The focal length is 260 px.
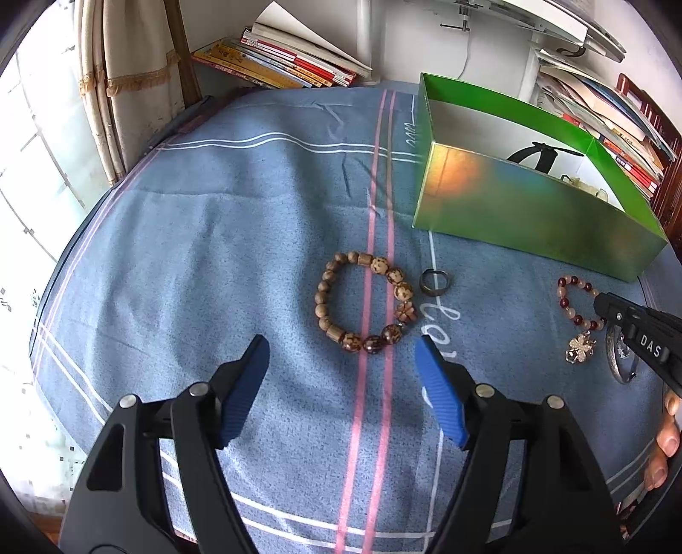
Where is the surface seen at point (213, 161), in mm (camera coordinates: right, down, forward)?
(-147, -126, 259)

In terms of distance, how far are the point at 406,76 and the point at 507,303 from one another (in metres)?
0.542

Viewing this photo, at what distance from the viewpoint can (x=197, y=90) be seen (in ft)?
1.141

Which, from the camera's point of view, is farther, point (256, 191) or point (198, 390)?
point (256, 191)

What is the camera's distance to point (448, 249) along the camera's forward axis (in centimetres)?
17.9

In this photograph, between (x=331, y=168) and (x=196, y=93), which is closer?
(x=331, y=168)

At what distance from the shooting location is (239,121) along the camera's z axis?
0.317 m

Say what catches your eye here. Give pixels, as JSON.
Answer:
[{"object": "curtain", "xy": [124, 85]}, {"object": "brown wooden bead bracelet", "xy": [322, 296]}, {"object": "dark ring", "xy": [426, 284]}, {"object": "small gold flower brooch", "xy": [580, 347]}]

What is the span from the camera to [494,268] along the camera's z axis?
0.554 feet

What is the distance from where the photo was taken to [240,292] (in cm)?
16.4

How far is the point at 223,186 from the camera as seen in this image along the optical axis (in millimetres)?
229

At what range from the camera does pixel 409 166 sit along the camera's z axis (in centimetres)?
23.7

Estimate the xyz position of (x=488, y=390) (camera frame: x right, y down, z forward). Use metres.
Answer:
(0.048, 0.039, 0.069)

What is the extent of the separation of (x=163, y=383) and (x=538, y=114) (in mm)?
466

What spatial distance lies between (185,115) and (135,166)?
128 mm

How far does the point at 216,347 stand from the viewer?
0.141 metres

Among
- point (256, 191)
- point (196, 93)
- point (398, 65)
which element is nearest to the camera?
point (256, 191)

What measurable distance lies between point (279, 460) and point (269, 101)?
45.6 centimetres
